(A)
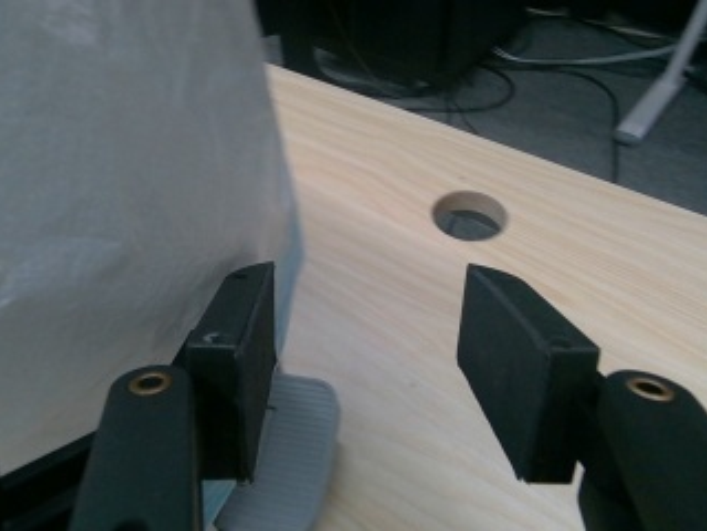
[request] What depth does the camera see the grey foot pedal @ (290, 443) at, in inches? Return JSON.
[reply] {"result_in": 7.9}
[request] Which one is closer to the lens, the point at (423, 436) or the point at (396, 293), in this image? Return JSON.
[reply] {"result": "point at (423, 436)"}
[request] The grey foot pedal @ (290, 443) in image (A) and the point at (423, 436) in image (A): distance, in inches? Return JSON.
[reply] {"result_in": 2.7}
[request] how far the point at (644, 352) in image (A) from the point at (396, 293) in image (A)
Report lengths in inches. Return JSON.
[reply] {"result_in": 5.2}
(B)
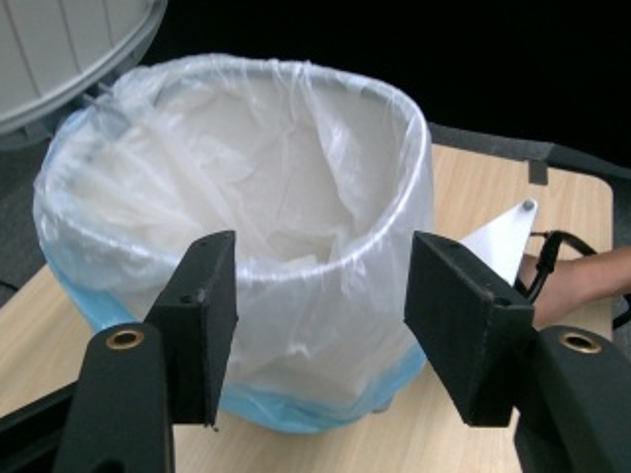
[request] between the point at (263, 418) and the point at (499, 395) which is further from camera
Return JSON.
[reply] {"result": "point at (263, 418)"}
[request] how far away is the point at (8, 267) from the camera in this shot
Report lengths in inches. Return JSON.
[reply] {"result_in": 54.3}
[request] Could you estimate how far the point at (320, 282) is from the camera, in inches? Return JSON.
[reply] {"result_in": 7.2}
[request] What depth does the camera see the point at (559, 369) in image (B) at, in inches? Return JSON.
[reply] {"result_in": 2.5}
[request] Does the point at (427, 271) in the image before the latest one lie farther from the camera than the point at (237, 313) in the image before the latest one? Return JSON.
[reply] {"result": true}
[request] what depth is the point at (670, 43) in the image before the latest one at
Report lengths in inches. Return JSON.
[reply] {"result_in": 71.5}
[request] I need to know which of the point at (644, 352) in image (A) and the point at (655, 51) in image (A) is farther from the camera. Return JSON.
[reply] {"result": "point at (655, 51) in image (A)"}
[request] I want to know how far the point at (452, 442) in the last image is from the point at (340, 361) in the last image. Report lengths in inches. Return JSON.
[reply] {"result_in": 8.5}
